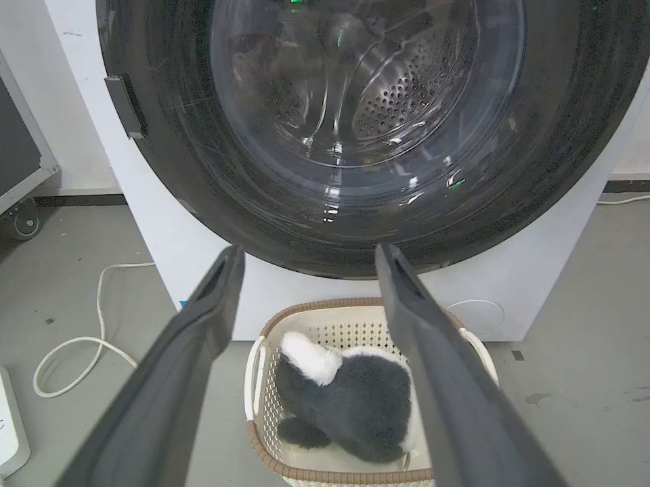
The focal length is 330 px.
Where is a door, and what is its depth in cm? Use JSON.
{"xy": [192, 176], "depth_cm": 37.3}
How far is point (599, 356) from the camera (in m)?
0.58
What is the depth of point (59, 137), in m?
0.99
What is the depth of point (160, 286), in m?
0.79
